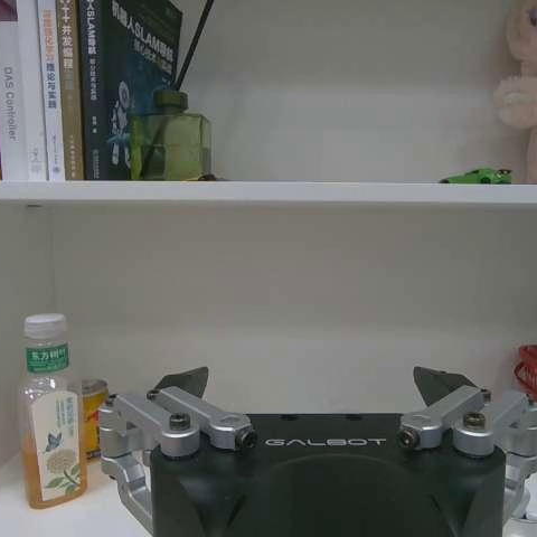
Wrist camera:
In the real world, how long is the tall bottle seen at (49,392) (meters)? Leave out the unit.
0.208

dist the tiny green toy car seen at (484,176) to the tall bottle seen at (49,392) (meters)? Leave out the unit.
0.532

